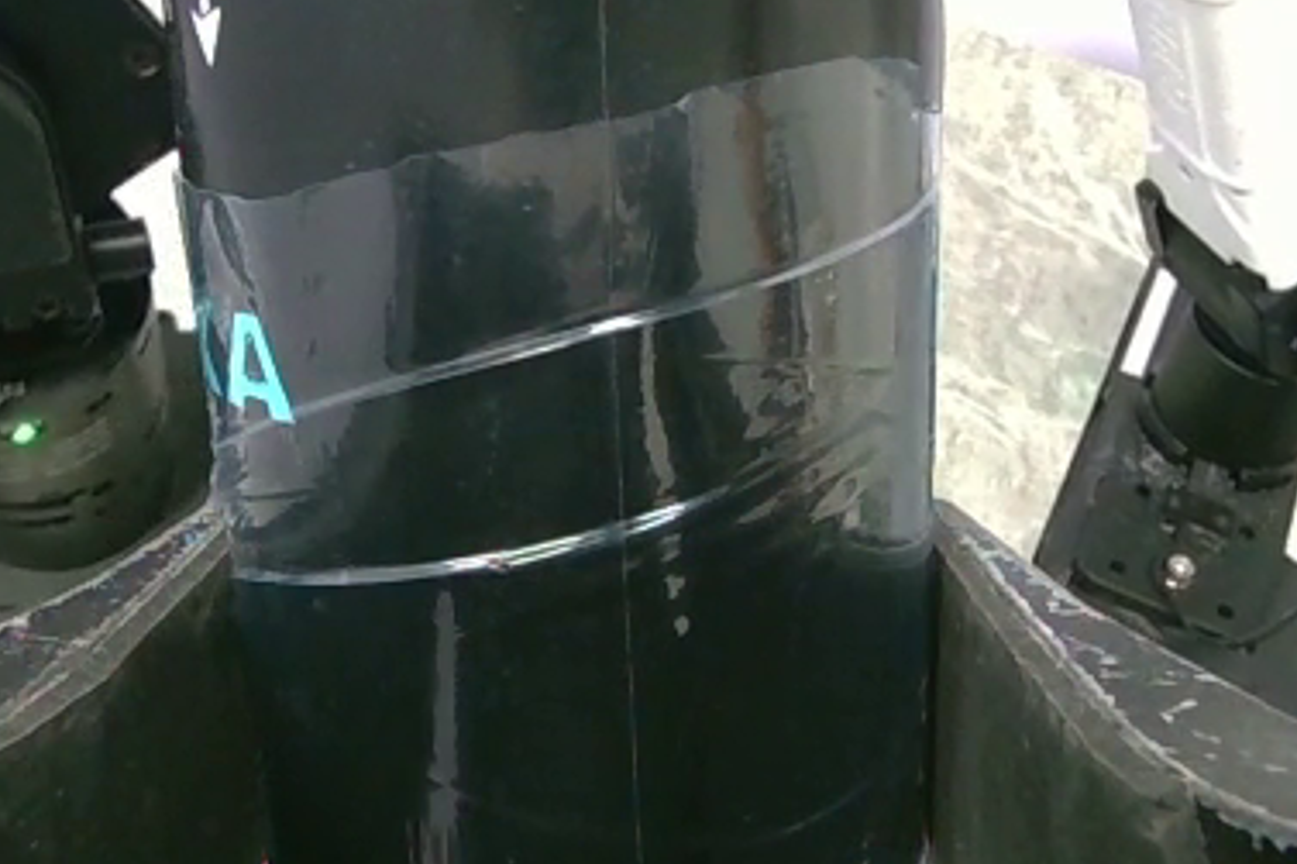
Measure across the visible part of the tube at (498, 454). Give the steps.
Actual span ≈ 5.8 cm
Edges: (221, 454), (930, 454)
Span in the image = 930 - 221 = 709 px
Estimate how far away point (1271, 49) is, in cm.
34.7
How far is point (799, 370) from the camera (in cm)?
10.0
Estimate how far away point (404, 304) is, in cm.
9.2
